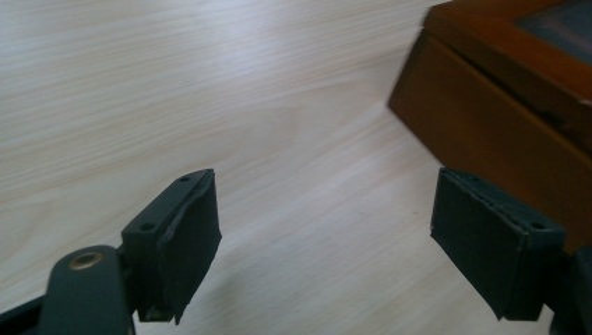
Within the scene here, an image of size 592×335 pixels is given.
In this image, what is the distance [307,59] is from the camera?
202 millimetres

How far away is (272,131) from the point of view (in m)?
0.166

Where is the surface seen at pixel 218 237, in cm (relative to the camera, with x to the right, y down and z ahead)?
(-2.5, 2.3, 9.8)

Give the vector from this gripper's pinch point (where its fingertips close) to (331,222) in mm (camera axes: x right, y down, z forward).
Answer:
(7, 18, 27)

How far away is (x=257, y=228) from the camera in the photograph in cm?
13.7

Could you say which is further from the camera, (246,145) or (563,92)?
(246,145)

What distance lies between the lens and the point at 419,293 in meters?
0.126

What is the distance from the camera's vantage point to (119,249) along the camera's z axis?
0.067 meters

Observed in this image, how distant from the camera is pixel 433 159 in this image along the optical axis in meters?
0.164

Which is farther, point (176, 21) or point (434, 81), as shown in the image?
point (176, 21)

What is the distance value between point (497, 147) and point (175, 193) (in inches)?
5.13

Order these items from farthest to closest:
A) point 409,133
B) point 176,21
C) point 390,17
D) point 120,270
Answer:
point 390,17 > point 176,21 > point 409,133 > point 120,270

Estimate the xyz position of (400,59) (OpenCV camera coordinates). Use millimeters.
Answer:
(72, -76, 211)

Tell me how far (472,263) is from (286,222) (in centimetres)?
8.0

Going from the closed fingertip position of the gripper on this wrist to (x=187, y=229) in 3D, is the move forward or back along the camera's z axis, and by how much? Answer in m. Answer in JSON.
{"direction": "back", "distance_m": 0.037}

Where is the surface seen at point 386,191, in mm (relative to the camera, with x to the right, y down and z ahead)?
(45, 12, 151)

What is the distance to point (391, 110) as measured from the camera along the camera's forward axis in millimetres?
181

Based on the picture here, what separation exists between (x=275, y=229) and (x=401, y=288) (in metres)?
0.059

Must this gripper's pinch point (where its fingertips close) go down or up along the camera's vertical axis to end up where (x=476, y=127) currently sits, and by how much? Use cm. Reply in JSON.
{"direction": "up", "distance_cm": 2.5}

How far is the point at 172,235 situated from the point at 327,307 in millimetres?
78

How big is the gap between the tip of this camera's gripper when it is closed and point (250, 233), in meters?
0.043

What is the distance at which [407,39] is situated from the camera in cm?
22.4

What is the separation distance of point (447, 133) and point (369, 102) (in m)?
0.051

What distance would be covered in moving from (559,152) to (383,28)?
15.8 cm

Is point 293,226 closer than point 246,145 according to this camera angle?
Yes

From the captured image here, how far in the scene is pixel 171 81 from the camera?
18.0 centimetres

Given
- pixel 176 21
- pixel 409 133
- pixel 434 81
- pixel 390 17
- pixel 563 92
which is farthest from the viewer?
pixel 390 17
